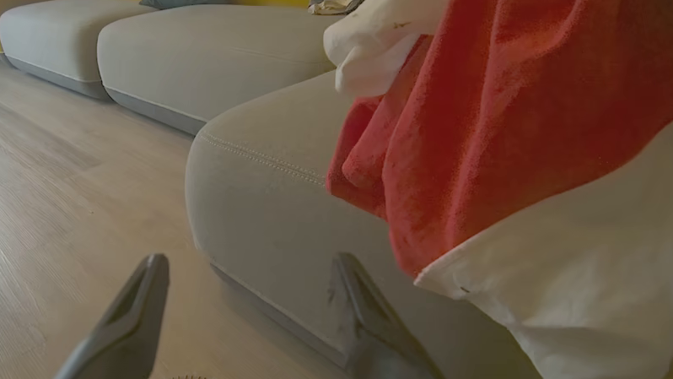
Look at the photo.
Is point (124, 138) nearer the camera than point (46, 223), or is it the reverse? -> point (46, 223)
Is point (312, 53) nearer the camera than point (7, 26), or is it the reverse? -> point (312, 53)
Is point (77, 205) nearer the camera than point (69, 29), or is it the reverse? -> point (77, 205)
